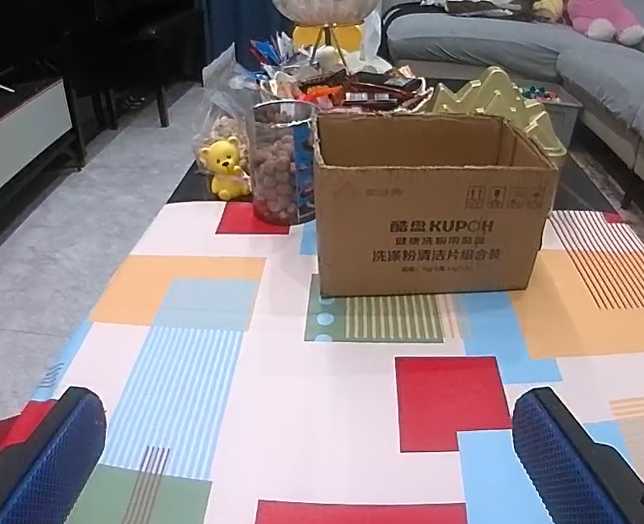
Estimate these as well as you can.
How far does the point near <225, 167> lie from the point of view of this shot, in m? 0.683 m
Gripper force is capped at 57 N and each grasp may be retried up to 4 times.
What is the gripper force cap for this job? 57 N
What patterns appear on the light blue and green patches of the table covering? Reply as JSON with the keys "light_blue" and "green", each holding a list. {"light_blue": ["plain", "stripes"], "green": ["stripes", "dots"]}
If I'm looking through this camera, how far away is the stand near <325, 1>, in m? 0.709 m
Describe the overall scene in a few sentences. A table with a multicoloured patchwork covering stands in a living room, with an open cardboard box on it and a cluster of snacks and containers behind. A grey sofa with soft toys is in the background, and two dark gripper fingers show at the lower edges.
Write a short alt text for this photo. A robot gripper's view of an open cardboard box on a colourful patchwork table covering, with snacks behind it.
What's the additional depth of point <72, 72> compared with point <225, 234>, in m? 1.054 m
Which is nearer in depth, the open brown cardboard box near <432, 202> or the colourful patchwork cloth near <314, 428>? The colourful patchwork cloth
